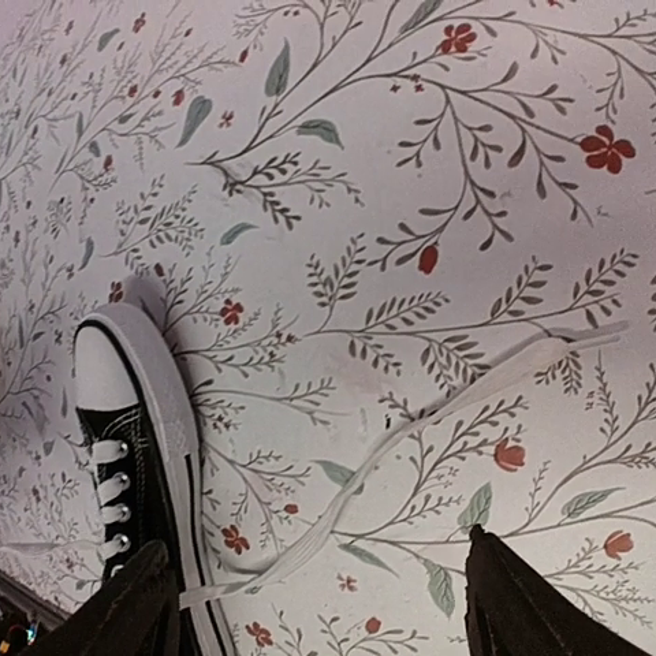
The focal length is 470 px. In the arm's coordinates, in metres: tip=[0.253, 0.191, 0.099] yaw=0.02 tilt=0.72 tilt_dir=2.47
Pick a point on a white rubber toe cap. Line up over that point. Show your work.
White rubber toe cap: pixel (104, 388)
Going straight down, the gripper lands at: (451, 457)
Gap right in the image: about -0.160 m
Gap up in the image: about 0.022 m
Image right, in the arm's axes = (cos(yaw), sin(yaw)) = (cos(0.02), sin(0.02)) = (1.000, 0.020)
Image up, in the arm's axes = (-sin(yaw), cos(yaw)) = (-0.020, 1.000)
Move = gap right * image right + gap up * image up = -0.160 * (1.000, 0.020) + 0.022 * (-0.020, 1.000) = (-0.160, 0.019) m
New position = tip + move = (0.253, 0.191) + (-0.160, 0.019) = (0.093, 0.210) m
Distance to move = sqrt((-0.160)^2 + 0.019^2) = 0.161 m
Lined up before moving (within 0.02 m)? 0.161 >= 0.02, so no
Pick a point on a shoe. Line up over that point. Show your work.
Shoe: pixel (135, 413)
Going straight down, the gripper lands at: (451, 457)
Gap right in the image: about -0.142 m
Gap up in the image: about 0.011 m
Image right, in the arm's axes = (cos(yaw), sin(yaw)) = (cos(0.02), sin(0.02)) = (1.000, 0.020)
Image up, in the arm's axes = (-sin(yaw), cos(yaw)) = (-0.020, 1.000)
Move = gap right * image right + gap up * image up = -0.142 * (1.000, 0.020) + 0.011 * (-0.020, 1.000) = (-0.142, 0.008) m
New position = tip + move = (0.253, 0.191) + (-0.142, 0.008) = (0.111, 0.199) m
Distance to move = sqrt((-0.142)^2 + 0.008^2) = 0.142 m
Lined up before moving (within 0.02 m)? 0.142 >= 0.02, so no
